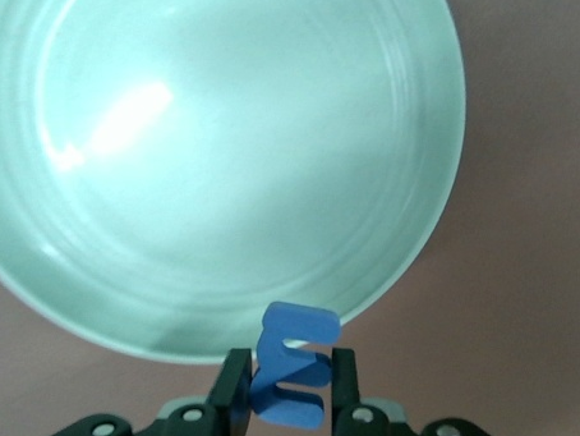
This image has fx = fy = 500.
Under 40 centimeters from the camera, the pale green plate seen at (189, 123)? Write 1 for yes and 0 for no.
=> 1
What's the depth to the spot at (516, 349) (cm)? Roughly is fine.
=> Approx. 26 centimeters.
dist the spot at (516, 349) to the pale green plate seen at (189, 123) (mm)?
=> Approx. 201 millimeters.
